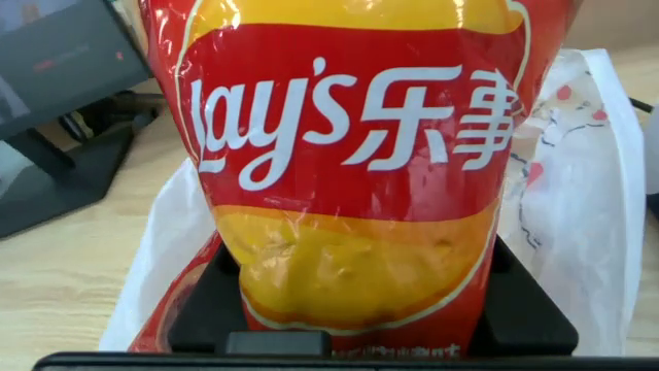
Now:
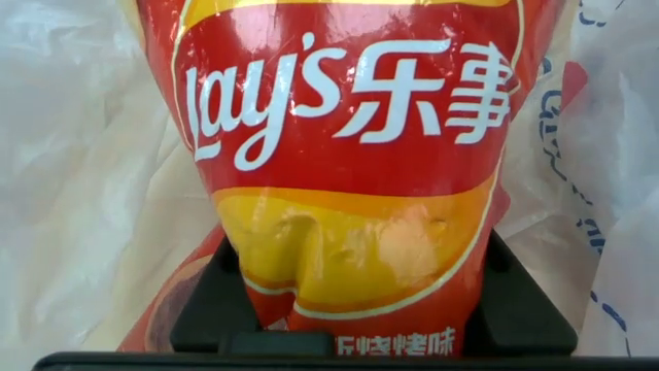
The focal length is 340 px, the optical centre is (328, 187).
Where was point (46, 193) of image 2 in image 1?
hidden
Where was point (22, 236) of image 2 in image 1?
hidden
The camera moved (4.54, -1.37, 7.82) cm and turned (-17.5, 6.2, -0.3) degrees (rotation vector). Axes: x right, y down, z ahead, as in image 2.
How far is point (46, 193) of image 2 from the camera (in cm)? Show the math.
In image 1: hidden, so can't triangulate
Depth ≈ 22.7 cm
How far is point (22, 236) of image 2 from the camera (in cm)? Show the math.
In image 1: hidden, so can't triangulate
Depth ≈ 21.5 cm
